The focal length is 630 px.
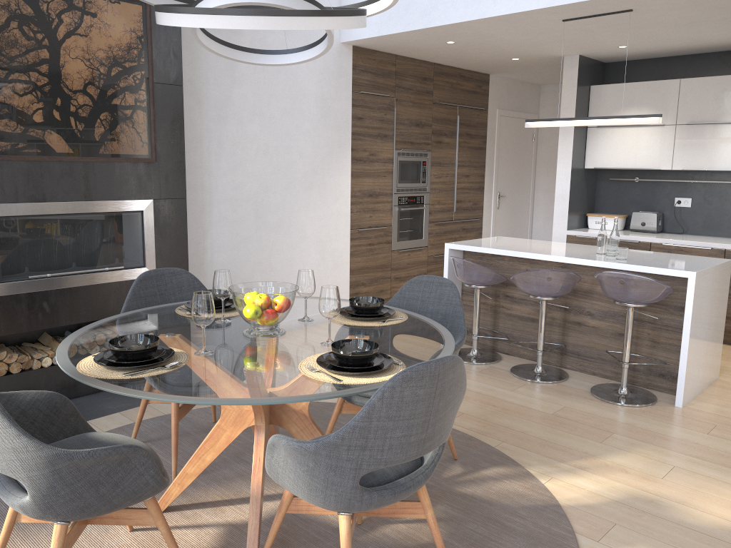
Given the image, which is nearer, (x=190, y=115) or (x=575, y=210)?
(x=190, y=115)

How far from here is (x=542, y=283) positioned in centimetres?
422

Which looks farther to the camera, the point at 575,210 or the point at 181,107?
the point at 575,210

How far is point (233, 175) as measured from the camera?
4.90 m

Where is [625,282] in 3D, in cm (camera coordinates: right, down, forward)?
(157, 5, 382)

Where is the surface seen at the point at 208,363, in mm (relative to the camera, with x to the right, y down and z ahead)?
(-528, 302, 2132)

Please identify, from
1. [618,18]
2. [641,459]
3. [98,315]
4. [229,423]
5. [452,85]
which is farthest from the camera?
[452,85]

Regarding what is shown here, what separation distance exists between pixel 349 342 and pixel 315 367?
152 millimetres

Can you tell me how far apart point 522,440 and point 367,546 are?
51.2 inches

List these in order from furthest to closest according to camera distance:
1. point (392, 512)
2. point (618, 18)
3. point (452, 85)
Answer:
1. point (452, 85)
2. point (618, 18)
3. point (392, 512)

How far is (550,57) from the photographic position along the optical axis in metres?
6.09

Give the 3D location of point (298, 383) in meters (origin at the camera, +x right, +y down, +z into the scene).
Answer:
(-0.21, 0.34, 1.95)

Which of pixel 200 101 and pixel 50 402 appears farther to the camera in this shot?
pixel 200 101

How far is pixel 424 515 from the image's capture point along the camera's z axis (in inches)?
85.5

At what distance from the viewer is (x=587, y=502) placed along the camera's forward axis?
2774 mm

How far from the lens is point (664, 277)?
408cm

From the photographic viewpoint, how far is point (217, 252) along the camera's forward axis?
4888 mm

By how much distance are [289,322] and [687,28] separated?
13.1 feet

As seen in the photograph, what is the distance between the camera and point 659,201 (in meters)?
6.14

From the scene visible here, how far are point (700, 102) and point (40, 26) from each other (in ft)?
16.8

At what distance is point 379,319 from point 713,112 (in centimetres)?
431

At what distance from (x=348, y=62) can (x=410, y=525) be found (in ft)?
13.9

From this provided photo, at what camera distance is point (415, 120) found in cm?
640
